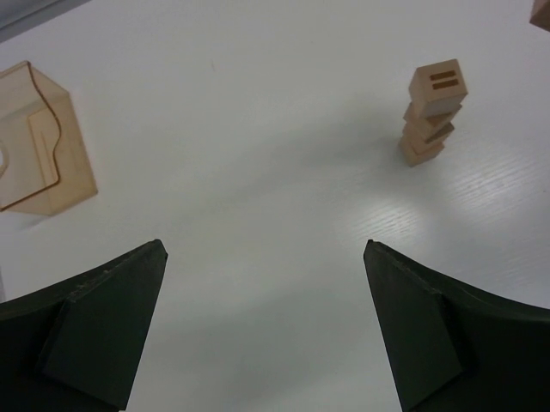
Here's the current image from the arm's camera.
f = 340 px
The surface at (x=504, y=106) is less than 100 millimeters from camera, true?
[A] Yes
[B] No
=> B
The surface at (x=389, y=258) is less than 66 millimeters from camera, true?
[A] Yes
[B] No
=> B
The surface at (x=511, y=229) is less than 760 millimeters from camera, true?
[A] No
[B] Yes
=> B
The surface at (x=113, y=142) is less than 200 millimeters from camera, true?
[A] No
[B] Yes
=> A
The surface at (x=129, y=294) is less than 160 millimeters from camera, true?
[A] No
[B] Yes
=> B
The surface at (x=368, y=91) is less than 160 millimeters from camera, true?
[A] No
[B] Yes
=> A
